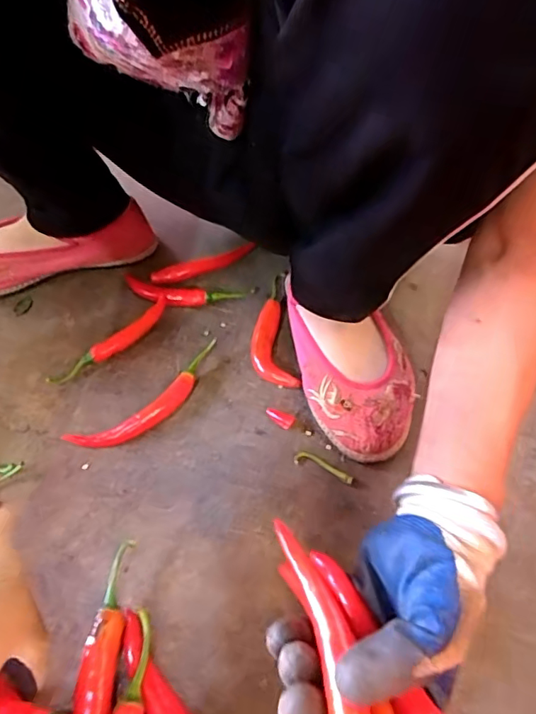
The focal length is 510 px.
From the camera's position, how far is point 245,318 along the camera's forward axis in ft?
1.68

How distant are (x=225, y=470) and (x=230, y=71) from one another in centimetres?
27.9

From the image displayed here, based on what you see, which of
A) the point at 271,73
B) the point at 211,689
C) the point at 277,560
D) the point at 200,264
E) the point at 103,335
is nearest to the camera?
the point at 271,73

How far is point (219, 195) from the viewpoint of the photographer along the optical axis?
46.3 cm

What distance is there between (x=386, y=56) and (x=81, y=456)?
1.172ft

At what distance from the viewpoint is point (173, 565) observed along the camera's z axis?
1.173ft

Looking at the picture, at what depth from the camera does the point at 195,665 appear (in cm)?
31.9

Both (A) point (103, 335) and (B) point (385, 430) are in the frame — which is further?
(A) point (103, 335)

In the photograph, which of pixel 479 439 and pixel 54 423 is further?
pixel 54 423

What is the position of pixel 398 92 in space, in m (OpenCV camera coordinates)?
(0.042, -0.085, 0.163)

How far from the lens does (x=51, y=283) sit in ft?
1.76

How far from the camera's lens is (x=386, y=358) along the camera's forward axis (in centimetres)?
43.5

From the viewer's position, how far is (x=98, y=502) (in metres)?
0.39

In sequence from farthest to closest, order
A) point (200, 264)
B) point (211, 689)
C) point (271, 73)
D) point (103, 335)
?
1. point (200, 264)
2. point (103, 335)
3. point (211, 689)
4. point (271, 73)

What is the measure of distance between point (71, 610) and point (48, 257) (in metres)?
0.33

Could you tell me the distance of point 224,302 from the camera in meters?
0.52

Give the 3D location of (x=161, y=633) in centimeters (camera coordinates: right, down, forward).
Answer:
(-6.8, 17.8, 32.8)

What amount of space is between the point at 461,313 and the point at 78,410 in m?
0.32

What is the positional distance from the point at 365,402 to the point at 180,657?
22.1 cm

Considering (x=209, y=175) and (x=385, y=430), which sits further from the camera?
(x=209, y=175)

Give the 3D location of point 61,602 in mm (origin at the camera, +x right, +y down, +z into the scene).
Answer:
(-136, 162, 338)

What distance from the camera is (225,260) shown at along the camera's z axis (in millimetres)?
556

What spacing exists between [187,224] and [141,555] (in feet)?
1.20
